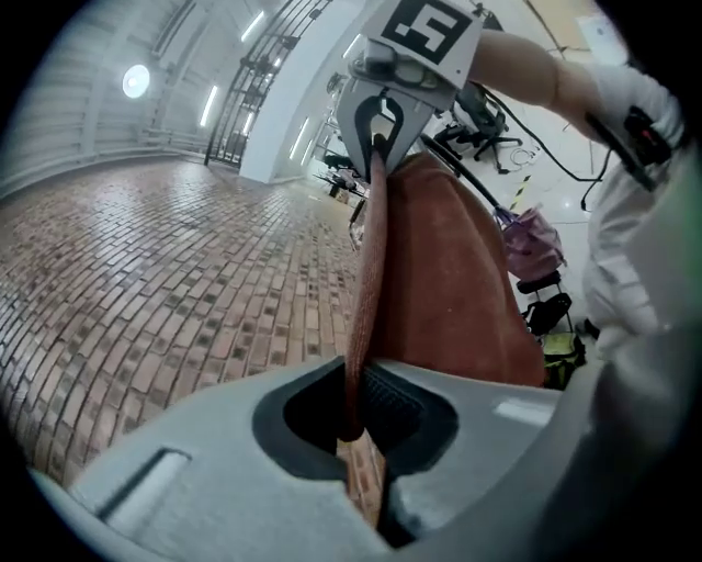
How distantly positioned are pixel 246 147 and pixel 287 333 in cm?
355.5

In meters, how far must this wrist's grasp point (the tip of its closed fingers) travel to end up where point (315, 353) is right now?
0.524

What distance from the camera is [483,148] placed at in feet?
4.643

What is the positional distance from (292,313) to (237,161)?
3.734 m

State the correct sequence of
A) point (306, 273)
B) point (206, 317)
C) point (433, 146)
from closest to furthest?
point (433, 146), point (206, 317), point (306, 273)

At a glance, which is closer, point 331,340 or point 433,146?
point 433,146

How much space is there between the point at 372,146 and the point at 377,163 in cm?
3.0

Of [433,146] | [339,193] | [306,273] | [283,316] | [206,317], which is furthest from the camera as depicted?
[339,193]

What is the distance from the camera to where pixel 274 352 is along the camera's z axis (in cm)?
49.2

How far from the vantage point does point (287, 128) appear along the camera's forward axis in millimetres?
2324

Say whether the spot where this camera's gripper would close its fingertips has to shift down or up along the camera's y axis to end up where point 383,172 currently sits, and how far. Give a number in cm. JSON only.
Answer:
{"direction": "up", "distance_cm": 16.0}

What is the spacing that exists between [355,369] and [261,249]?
1034 millimetres

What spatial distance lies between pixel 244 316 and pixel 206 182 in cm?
214.1

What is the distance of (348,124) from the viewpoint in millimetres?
140

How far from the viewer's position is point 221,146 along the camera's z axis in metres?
2.282

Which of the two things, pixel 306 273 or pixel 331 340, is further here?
pixel 306 273

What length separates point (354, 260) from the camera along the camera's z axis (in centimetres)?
146.3

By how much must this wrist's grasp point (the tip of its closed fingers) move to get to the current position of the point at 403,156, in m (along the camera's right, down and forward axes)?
(0.049, -0.184, 0.044)

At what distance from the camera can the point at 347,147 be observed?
0.158 meters

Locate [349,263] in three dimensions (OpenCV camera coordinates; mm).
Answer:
(-9, -96, 1346)

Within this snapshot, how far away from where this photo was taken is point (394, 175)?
0.583ft

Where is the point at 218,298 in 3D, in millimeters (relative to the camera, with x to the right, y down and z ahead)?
(-508, 86, 541)

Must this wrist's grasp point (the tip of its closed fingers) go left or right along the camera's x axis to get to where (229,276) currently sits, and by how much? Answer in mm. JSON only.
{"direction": "left", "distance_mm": 553}

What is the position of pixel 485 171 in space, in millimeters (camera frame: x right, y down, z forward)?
(1655, -1278, 1502)

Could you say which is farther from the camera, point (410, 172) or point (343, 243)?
point (343, 243)

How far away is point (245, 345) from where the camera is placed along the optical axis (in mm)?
460

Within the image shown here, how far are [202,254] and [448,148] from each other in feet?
9.479
